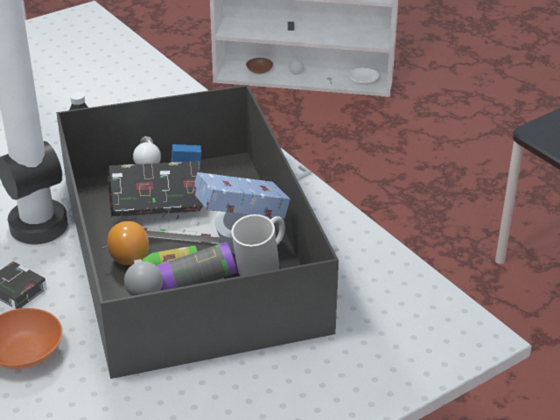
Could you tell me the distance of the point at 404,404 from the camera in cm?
180.2

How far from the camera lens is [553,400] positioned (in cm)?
284.4

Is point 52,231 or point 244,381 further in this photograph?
point 52,231

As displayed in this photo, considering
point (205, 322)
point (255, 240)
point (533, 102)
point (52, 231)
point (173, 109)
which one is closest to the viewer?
point (205, 322)

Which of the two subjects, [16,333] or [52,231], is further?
[52,231]

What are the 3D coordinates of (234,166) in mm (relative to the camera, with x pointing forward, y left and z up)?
(2347, 97, 93)

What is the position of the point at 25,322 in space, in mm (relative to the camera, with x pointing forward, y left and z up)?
(1932, 449, -198)

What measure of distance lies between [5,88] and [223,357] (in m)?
0.615

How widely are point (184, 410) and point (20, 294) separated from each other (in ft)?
1.325

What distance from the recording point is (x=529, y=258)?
10.849 ft

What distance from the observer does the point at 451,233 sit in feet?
11.172

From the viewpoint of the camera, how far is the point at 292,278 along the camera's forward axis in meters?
1.829

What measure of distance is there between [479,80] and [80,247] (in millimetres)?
2399

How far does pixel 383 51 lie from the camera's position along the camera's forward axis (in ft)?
12.967

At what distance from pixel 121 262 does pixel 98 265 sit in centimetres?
6.0

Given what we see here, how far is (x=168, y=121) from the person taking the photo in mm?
2287

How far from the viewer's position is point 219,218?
2.095 metres
